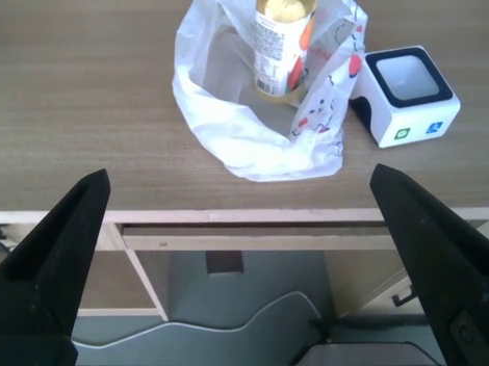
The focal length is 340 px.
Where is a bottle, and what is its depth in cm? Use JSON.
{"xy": [284, 16], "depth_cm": 36.7}
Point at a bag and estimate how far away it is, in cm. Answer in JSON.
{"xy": [275, 141], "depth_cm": 33.4}
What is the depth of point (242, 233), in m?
0.46
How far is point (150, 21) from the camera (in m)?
0.57
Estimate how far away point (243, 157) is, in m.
0.36
